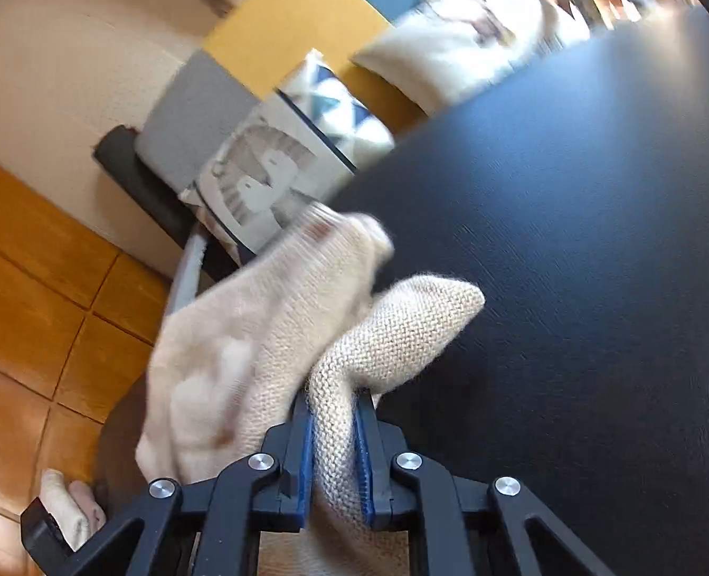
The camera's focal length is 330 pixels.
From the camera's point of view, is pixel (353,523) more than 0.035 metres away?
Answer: Yes
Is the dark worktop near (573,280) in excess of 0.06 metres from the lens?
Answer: Yes
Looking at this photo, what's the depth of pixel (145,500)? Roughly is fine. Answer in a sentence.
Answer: Pixel (145,500) has a depth from the camera of 0.05 metres.
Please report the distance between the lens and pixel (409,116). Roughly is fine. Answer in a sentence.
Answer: Pixel (409,116) has a depth from the camera of 0.68 metres.
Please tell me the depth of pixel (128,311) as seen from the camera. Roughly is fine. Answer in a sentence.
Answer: The depth at pixel (128,311) is 1.04 metres.
